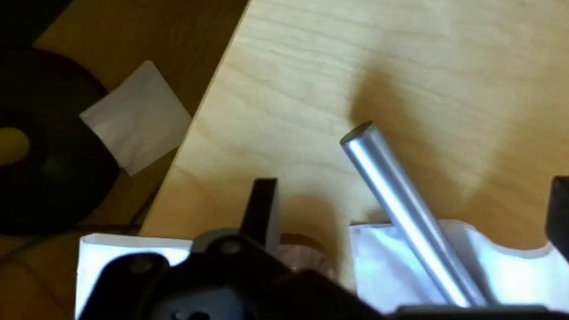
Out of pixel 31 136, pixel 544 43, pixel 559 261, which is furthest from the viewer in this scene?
pixel 31 136

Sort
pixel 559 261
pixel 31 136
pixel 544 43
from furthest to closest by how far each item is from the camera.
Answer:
1. pixel 31 136
2. pixel 544 43
3. pixel 559 261

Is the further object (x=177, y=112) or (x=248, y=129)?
(x=177, y=112)

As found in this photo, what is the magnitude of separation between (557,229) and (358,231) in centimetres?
13.4

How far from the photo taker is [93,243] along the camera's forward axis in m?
0.262

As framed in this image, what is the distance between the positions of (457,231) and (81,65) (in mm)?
893

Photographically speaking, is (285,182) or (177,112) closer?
(285,182)

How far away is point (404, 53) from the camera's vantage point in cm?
26.8

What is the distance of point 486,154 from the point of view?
0.278 m

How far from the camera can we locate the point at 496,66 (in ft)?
0.892

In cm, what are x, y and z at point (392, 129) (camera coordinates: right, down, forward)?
(5.9, -1.7, 27.3)

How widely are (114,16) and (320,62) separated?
0.827 m

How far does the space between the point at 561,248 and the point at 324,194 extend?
141mm

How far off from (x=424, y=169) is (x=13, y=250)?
3.197 ft

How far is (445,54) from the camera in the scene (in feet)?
0.884

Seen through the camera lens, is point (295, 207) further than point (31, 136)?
No

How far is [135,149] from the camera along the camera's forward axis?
3.292ft

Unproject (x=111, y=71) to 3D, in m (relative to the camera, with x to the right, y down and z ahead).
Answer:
(-0.333, -0.171, 0.995)

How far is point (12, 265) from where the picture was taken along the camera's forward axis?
103.3cm

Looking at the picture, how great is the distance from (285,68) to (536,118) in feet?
0.476

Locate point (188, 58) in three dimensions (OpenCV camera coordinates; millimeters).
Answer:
(-187, -199, 995)

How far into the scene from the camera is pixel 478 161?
0.278 meters

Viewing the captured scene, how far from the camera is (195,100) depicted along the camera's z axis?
100.5 cm
